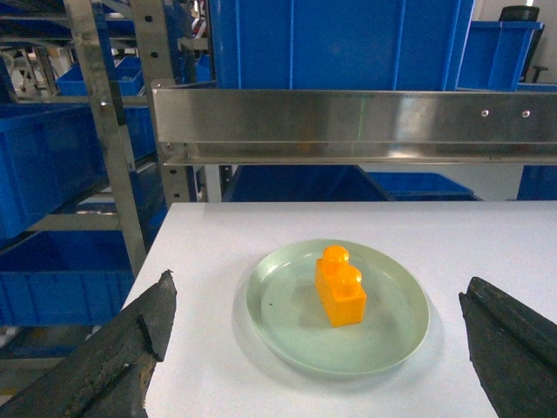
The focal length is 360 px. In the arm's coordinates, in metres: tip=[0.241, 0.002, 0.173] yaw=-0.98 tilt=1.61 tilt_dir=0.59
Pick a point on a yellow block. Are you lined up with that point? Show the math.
Yellow block: pixel (339, 286)
Where the gripper would land if it went straight down: below the image
Offset right in the image ≈ 0.040 m
Offset up in the image ≈ 0.182 m
Image right, in the arm's axes = (cos(yaw), sin(yaw)) = (cos(-0.98), sin(-0.98)) = (0.557, -0.830)
Image up, in the arm's axes = (-sin(yaw), cos(yaw)) = (0.830, 0.557)
Move = offset right × image right + offset up × image up = 0.040 × (0.557, -0.830) + 0.182 × (0.830, 0.557) = (0.173, 0.068) m
New position = tip + move = (0.241, 0.002) + (0.173, 0.068) = (0.414, 0.070) m
Distance to move = √(0.173² + 0.068²) = 0.186 m
Lined up (within 0.02 m)? 0.186 ≥ 0.02, so no
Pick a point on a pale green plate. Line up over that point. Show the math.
Pale green plate: pixel (287, 331)
Where the gripper would land if it went straight down: below the image
Offset right in the image ≈ -0.008 m
Offset up in the image ≈ 0.169 m
Image right, in the arm's axes = (cos(yaw), sin(yaw)) = (cos(-0.98), sin(-0.98)) = (0.557, -0.830)
Image up, in the arm's axes = (-sin(yaw), cos(yaw)) = (0.830, 0.557)
Move = offset right × image right + offset up × image up = -0.008 × (0.557, -0.830) + 0.169 × (0.830, 0.557) = (0.136, 0.101) m
New position = tip + move = (0.241, 0.002) + (0.136, 0.101) = (0.377, 0.103) m
Distance to move = √(0.136² + 0.101²) = 0.169 m
Already lined up (within 0.02 m)? 0.169 ≥ 0.02, so no
